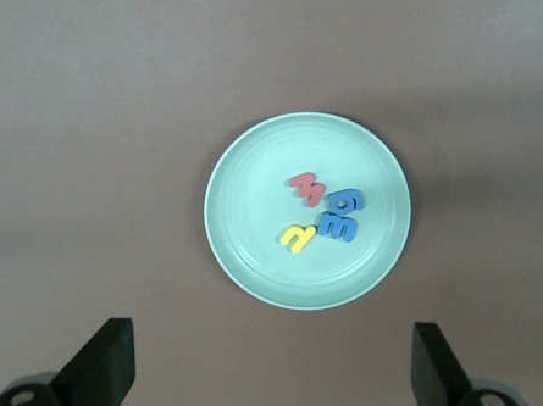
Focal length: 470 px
Q1. how much further does the gripper need to advance to be level with the green plate at (253, 205)
A1. About 31.4 centimeters

Q2. Forward gap along the gripper's pointing direction between gripper tips and the yellow foam small letter at (293, 232)?
A2. About 31.3 centimeters

Q3. Relative to the gripper, how far over to the left or right is the green plate at (253, 205)?
A3. Left 4.1 centimeters

